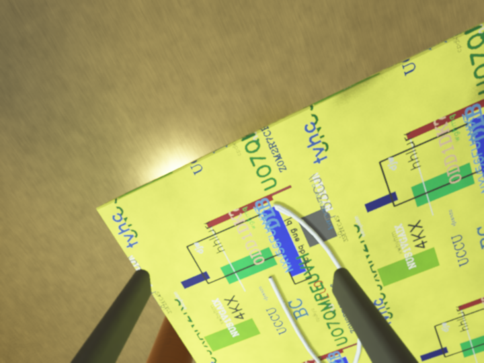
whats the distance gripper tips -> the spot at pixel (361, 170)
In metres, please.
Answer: The Euclidean distance from the gripper fingertips to the spot at pixel (361, 170) is 0.160 metres.
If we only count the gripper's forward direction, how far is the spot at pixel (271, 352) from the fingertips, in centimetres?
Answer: The remaining forward travel before the fingers are even with the spot at pixel (271, 352) is 11.1 centimetres.
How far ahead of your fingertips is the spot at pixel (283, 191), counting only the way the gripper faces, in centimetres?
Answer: Only counting the approach direction, the spot at pixel (283, 191) is forward of the fingertip plane by 11.0 centimetres.
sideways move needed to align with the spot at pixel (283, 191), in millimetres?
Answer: The arm's lateral step to align the jaws with the spot at pixel (283, 191) is 40 millimetres to the right.
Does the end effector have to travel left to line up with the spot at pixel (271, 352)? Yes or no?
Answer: No.
